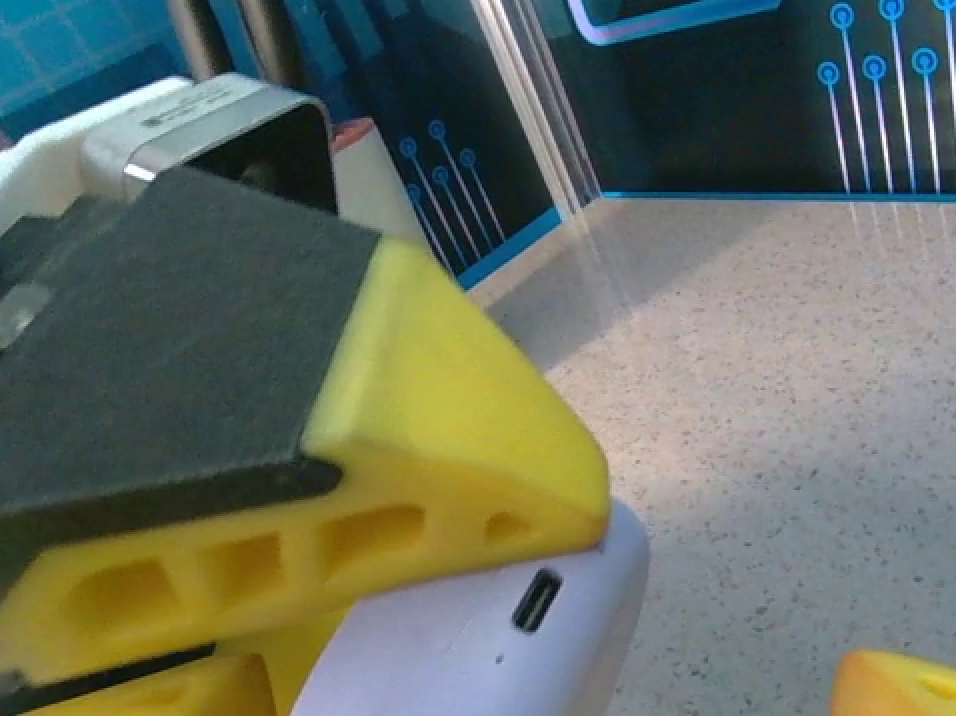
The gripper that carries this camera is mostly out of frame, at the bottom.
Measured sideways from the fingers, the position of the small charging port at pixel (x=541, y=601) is 0.1 cm left.
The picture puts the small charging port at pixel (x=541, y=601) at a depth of 8.2 cm.
